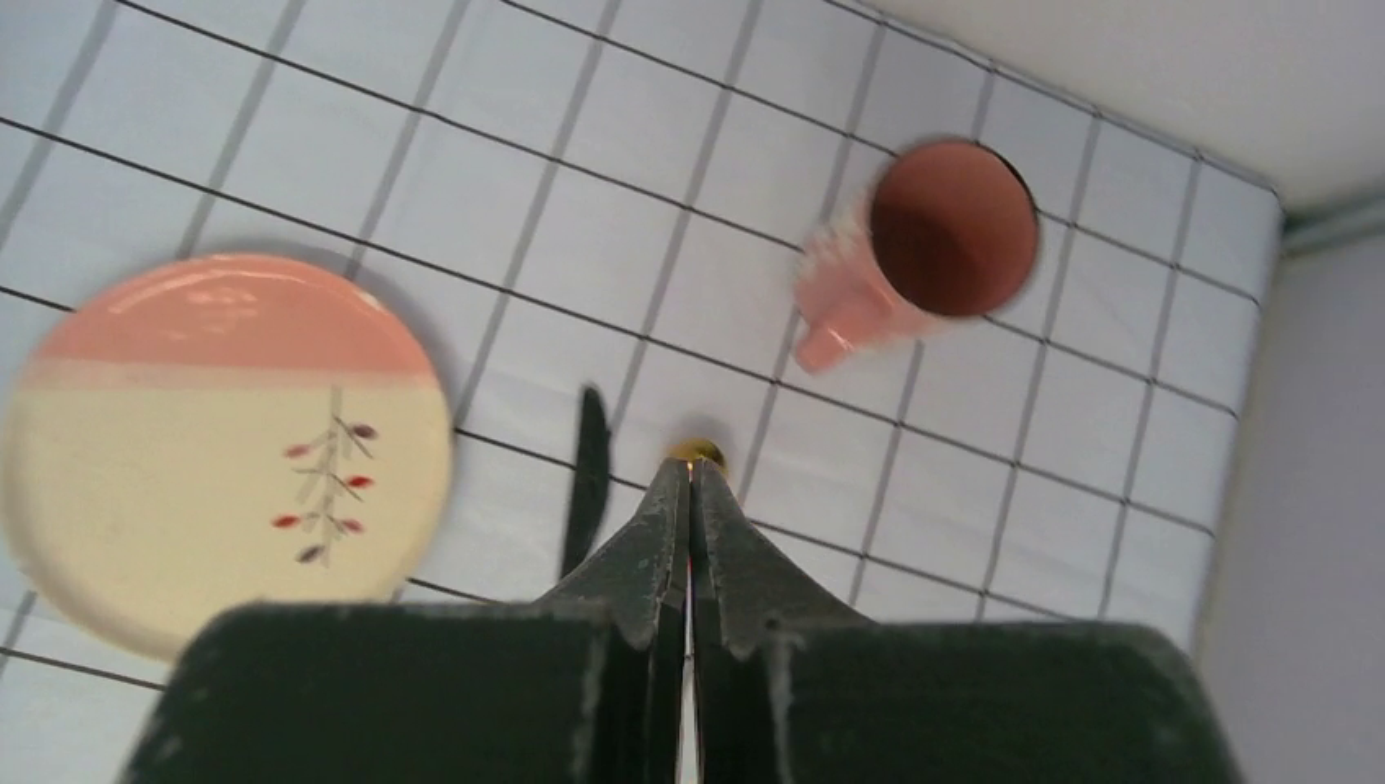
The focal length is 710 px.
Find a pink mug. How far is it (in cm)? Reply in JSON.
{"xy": [920, 260], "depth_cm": 38.5}
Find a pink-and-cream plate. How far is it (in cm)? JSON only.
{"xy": [227, 445], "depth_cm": 35.9}
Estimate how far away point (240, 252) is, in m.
0.374
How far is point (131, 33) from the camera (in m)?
0.376
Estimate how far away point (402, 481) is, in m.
0.372
